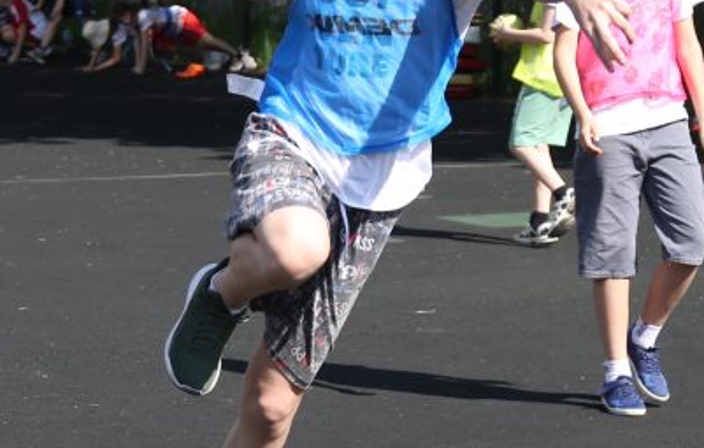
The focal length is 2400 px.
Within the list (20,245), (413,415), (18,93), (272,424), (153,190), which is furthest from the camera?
(18,93)

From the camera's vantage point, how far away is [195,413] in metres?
8.56

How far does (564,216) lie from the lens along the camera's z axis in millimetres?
13057

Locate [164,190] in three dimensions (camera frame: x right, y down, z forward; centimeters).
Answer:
(-121, -22, 1547)

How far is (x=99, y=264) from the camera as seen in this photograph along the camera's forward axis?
1226cm

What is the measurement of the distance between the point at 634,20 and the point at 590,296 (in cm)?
285

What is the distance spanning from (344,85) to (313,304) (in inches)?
21.1

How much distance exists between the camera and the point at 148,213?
14.3 m

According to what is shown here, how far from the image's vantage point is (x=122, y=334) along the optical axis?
33.4 feet

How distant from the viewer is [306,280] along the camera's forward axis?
5.64m

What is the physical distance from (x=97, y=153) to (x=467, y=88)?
5.34 meters

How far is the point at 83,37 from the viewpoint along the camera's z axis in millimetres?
28241

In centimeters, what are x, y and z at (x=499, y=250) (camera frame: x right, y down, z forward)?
(79, 14, 1278)

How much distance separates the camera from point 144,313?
1074 cm

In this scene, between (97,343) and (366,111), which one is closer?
(366,111)

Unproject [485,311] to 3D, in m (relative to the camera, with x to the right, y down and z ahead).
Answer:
(0.60, 0.39, 10.78)

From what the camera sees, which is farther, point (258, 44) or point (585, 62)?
point (258, 44)

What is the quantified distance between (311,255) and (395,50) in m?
0.60

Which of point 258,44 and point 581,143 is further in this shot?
point 258,44

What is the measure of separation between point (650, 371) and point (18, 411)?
7.53 ft

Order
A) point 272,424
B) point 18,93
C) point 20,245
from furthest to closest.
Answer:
point 18,93
point 20,245
point 272,424

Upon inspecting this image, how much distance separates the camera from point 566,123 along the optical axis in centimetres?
1311

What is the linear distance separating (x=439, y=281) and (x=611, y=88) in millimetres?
3019
